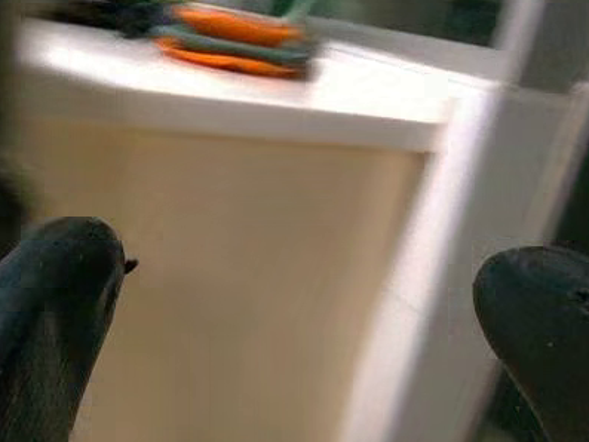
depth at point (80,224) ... 4 in
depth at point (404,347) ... 31 in
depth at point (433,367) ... 33 in
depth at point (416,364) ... 32 in
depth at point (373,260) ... 31 in
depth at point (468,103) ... 28 in
